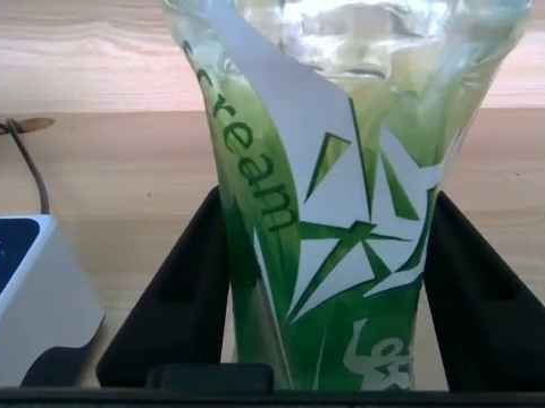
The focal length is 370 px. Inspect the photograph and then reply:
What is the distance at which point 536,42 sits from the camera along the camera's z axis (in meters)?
0.390

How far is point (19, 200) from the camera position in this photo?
0.305 meters

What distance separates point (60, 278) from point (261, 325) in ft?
0.335

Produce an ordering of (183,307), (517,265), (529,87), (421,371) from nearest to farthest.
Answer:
(183,307) < (421,371) < (517,265) < (529,87)

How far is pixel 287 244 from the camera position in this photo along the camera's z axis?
0.083m

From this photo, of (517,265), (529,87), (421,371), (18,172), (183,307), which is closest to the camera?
(183,307)

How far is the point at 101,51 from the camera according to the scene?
43.0 centimetres

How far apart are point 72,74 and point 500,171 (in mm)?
467

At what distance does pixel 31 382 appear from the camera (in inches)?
5.40

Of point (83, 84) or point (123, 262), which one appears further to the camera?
point (83, 84)

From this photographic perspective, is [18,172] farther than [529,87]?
No

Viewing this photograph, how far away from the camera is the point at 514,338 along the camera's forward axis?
0.068m

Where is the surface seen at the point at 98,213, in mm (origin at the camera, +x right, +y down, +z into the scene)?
(-129, 7, 287)

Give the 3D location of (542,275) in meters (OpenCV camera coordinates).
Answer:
(0.162, 0.043, 0.213)

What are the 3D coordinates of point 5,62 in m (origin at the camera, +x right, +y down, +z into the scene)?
(-0.301, -0.160, 0.443)

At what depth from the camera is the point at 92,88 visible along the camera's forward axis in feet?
1.490

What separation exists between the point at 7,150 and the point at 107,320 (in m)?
0.278

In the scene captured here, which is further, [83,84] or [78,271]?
[83,84]

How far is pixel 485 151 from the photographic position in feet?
1.136

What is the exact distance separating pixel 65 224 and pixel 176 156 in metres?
0.118

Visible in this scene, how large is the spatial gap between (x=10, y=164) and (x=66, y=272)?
25.6 cm

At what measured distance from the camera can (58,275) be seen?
6.18 inches

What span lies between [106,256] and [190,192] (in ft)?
0.277
